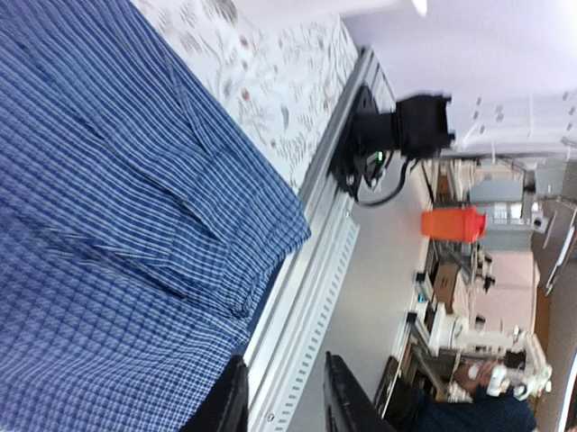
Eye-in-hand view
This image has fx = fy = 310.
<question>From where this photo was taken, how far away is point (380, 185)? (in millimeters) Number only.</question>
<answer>518</answer>
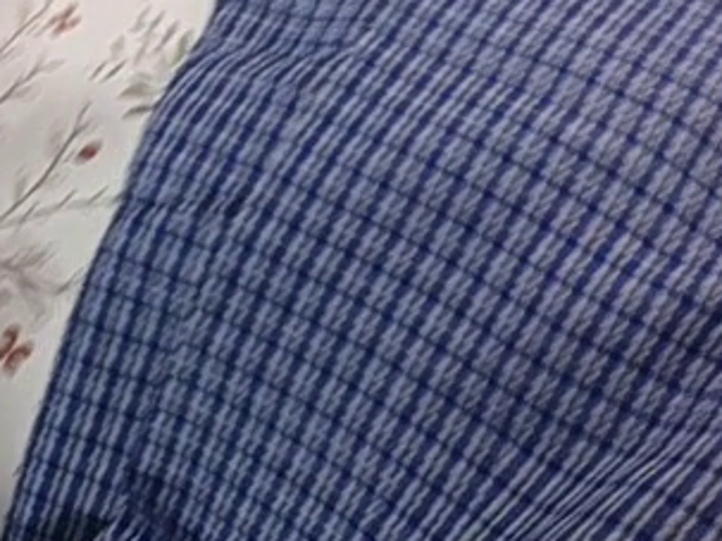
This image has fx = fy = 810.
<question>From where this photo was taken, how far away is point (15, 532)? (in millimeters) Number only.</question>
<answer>185</answer>
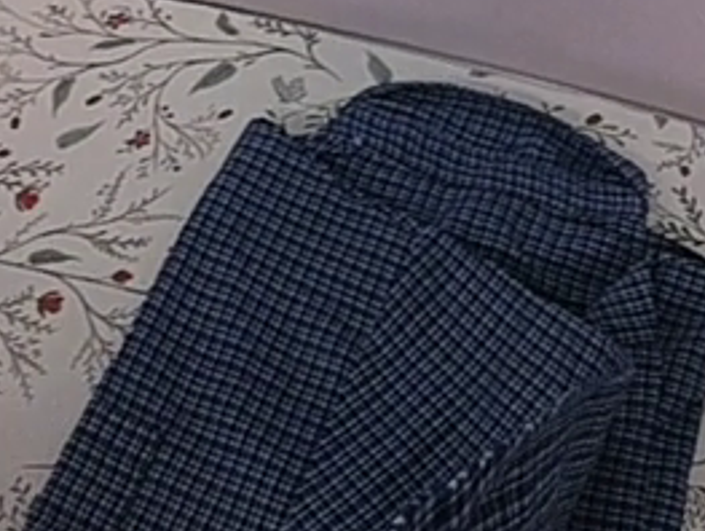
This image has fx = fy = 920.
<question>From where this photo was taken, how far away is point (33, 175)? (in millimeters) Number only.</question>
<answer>516</answer>
